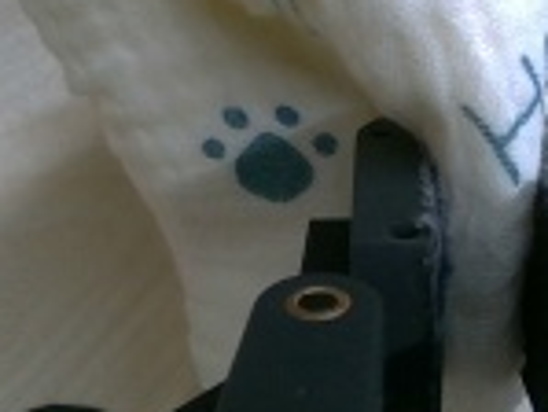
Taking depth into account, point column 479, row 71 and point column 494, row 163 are 10 mm apart.
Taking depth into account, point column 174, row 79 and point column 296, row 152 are 19 mm apart.
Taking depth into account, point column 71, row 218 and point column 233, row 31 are 76 mm apart.
